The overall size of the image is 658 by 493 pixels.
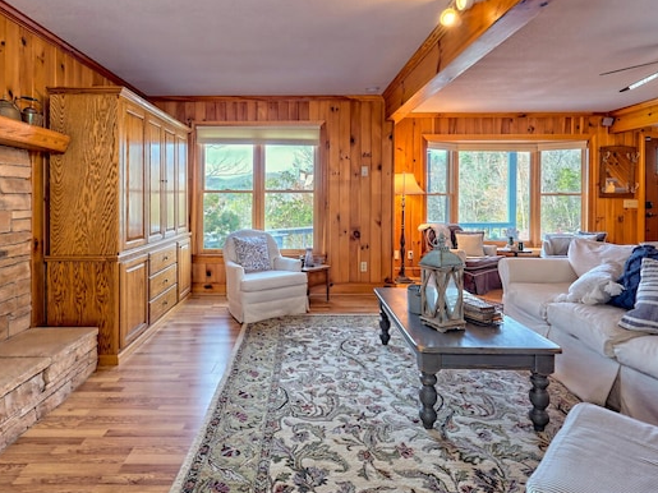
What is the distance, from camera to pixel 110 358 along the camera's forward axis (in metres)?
3.06

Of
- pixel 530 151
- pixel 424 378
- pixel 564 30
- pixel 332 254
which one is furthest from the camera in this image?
pixel 530 151

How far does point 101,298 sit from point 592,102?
20.5 ft

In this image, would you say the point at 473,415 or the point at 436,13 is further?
the point at 436,13

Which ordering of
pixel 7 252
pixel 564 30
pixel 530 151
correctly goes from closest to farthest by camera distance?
pixel 7 252
pixel 564 30
pixel 530 151

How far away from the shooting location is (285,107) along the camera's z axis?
547 cm

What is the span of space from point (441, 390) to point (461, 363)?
57 cm

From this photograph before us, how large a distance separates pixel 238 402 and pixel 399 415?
2.93 ft

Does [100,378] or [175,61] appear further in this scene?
[175,61]

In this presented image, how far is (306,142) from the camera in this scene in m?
5.51

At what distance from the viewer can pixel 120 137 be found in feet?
10.2

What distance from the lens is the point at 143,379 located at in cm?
282

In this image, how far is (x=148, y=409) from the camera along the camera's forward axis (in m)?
2.40

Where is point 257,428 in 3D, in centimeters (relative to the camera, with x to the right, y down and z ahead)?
(-36, 91, 220)

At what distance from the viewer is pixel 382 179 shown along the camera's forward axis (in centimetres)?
563

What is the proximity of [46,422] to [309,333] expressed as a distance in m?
2.06

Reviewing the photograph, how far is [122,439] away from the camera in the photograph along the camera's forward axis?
6.79 ft

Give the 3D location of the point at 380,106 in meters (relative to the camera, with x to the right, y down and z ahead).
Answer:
(0.62, -1.73, 5.53)

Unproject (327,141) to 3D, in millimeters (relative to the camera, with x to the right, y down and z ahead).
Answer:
(-24, -1312, 5530)

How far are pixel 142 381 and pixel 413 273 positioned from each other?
4492mm

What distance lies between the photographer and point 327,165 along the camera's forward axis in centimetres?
556

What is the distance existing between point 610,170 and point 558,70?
2886 mm

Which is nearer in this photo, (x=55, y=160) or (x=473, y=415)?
(x=473, y=415)
